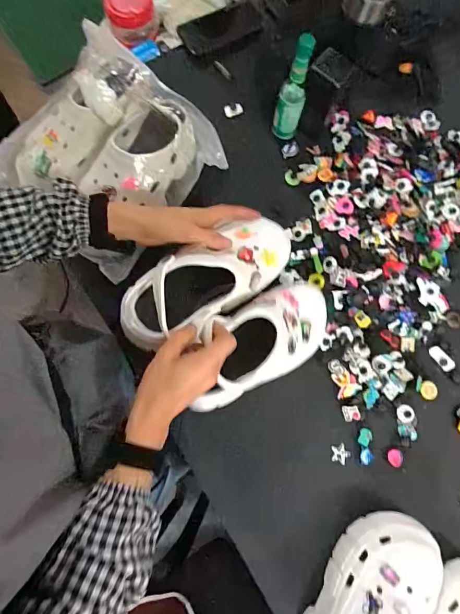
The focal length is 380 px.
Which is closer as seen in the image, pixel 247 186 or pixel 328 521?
pixel 328 521

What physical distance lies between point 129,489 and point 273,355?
224 mm

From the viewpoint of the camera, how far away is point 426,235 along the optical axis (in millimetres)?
618

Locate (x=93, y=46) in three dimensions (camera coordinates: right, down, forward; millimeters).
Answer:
(-222, -425, 615)

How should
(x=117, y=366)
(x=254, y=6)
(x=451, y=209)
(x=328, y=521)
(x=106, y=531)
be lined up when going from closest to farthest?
1. (x=106, y=531)
2. (x=117, y=366)
3. (x=328, y=521)
4. (x=451, y=209)
5. (x=254, y=6)

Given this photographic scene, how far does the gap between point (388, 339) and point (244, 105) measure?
1.507 feet

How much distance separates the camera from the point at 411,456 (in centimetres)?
56.9

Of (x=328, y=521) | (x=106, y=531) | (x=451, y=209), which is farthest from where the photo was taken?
(x=451, y=209)

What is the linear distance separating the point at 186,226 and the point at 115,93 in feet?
0.810

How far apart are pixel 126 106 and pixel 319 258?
0.369m

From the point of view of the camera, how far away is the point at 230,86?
0.648m

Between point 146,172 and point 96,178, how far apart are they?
7.4 centimetres

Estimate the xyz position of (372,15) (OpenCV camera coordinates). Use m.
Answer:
(0.186, -0.380, 0.493)

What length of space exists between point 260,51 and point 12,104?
0.505 meters

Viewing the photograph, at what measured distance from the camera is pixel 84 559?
0.323m

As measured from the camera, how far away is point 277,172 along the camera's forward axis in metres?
0.649

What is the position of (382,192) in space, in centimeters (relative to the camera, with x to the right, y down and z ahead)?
(25.0, -18.7, 61.9)

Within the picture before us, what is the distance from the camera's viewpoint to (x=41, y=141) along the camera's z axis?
21.74 inches

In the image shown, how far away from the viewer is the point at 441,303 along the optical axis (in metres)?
0.607

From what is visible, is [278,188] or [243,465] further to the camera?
[278,188]

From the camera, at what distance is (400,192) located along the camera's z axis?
24.27 inches

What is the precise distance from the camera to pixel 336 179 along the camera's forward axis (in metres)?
0.624

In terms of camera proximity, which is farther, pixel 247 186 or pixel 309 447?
pixel 247 186
